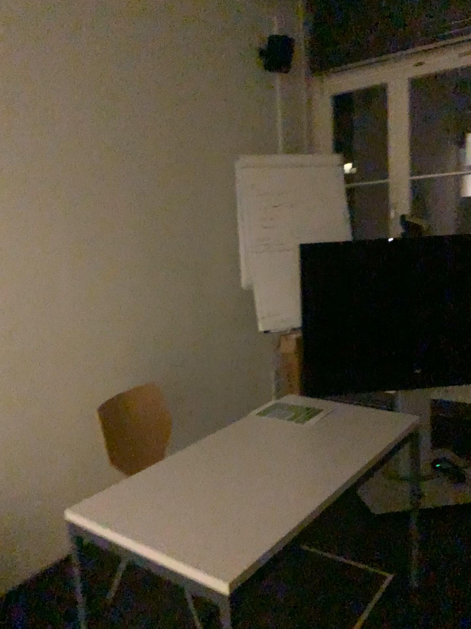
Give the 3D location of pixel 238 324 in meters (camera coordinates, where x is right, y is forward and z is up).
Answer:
(0.02, 3.61, -0.11)

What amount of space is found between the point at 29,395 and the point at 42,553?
0.72m

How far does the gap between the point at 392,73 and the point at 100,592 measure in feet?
12.6

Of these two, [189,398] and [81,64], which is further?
[189,398]

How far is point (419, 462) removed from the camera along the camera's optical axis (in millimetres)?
3018

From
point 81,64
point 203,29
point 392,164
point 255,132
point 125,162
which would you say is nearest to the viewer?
point 81,64

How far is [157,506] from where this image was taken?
146cm

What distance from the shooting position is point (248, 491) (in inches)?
59.7

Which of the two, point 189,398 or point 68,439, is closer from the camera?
point 68,439

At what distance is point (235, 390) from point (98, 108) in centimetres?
198

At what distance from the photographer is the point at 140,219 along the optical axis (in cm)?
282

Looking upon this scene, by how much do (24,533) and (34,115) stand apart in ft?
6.00

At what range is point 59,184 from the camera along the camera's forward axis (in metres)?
2.39

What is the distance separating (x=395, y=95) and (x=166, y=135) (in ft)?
6.50

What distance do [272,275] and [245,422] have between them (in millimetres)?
1252

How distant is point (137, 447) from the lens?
87.8 inches

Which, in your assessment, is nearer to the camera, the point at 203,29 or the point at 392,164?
the point at 203,29

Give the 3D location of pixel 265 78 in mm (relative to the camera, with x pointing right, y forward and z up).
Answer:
(218, 3758, 1635)

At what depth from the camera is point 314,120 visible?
4.27 meters

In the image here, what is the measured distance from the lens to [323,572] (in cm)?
225

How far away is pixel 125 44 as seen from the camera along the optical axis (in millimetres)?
2680

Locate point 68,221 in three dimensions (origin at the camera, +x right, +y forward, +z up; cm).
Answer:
(-77, 244, 40)

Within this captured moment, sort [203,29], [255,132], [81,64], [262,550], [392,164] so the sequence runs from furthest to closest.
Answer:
[392,164], [255,132], [203,29], [81,64], [262,550]
